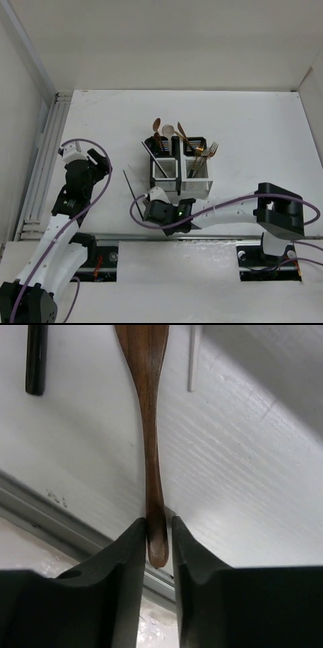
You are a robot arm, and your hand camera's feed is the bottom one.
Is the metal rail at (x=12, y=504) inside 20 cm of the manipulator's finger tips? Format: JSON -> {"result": true}
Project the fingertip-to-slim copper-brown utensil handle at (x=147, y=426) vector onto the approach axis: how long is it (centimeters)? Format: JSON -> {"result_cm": 2.2}
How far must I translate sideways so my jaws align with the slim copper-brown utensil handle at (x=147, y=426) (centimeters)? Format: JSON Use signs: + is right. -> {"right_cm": -0.5}
